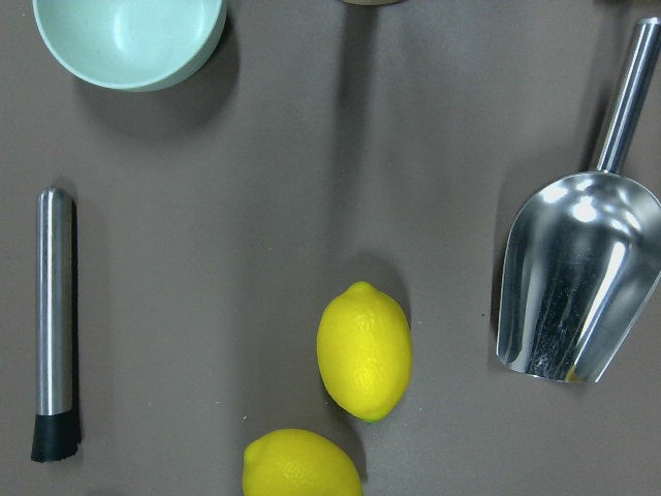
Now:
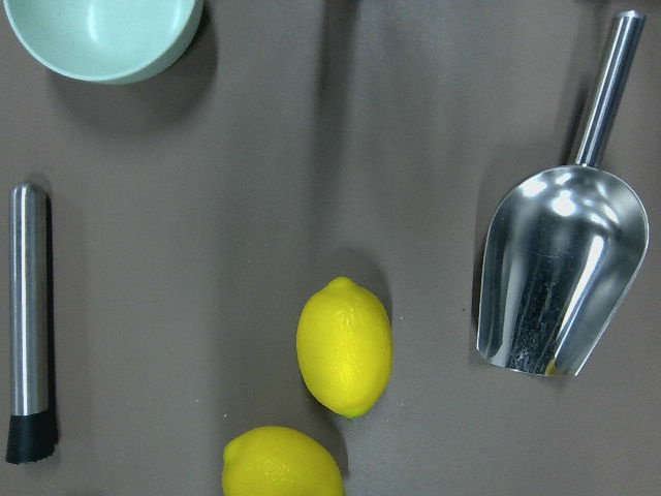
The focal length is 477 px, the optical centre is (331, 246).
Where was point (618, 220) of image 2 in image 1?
[639, 226]
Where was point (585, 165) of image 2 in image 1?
[606, 172]
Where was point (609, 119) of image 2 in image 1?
[631, 125]
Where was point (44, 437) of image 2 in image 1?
[68, 437]
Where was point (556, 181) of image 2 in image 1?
[576, 187]
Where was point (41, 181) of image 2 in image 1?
[67, 186]
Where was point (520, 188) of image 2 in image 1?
[540, 194]
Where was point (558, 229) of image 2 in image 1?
[578, 236]
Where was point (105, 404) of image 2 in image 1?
[128, 405]
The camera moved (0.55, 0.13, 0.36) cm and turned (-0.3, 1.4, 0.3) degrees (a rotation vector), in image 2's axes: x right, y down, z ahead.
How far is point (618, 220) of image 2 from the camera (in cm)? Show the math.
In image 1: (639, 226)
Lens distortion: small
Without the rotation = (639, 226) rotated by (0.3, -1.4, -0.3) degrees = (623, 222)
Disparity in x = 623 − 618 = 5 px, too small to triangulate
Estimated depth ≈ 29.8 cm
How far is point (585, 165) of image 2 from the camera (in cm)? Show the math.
In image 1: (606, 172)
Lens distortion: small
Without the rotation = (606, 172) rotated by (0.3, -1.4, -0.3) degrees = (591, 169)
Disparity in x = 591 − 585 = 6 px, too small to triangulate
Estimated depth ≈ 29.5 cm
